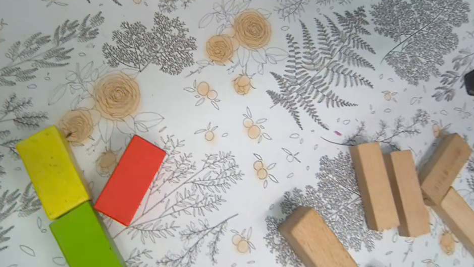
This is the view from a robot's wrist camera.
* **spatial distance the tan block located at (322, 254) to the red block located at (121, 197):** 6.6 inches
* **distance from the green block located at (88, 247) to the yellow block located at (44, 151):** 2.9 inches
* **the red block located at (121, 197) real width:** 1.2 inches
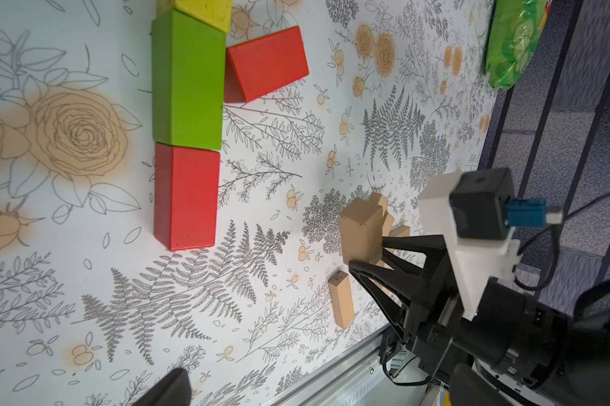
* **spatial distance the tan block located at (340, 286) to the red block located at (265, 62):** 9.3 inches
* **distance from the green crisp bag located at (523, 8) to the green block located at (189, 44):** 22.4 inches
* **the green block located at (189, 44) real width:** 1.5 inches
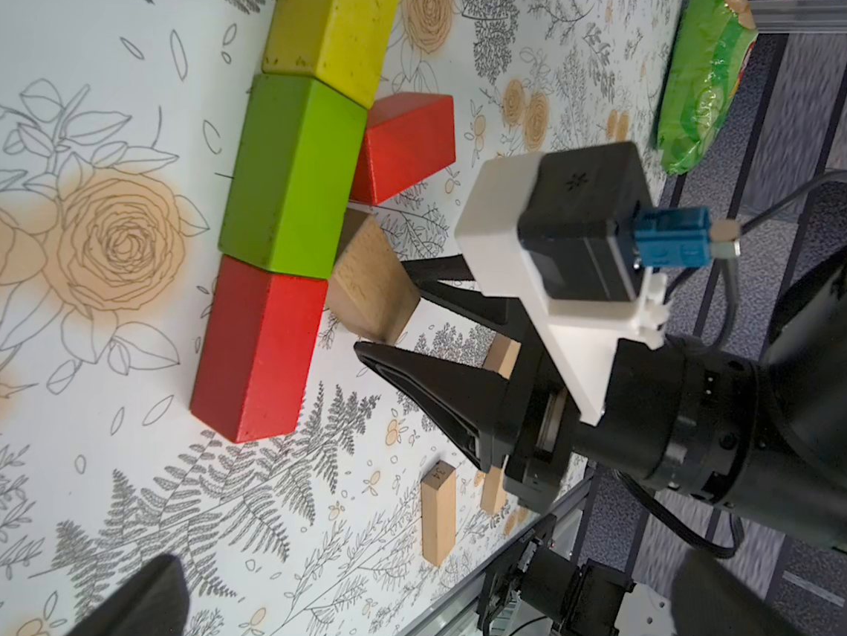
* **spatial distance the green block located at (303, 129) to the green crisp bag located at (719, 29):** 23.1 inches
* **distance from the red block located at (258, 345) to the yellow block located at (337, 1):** 4.3 inches
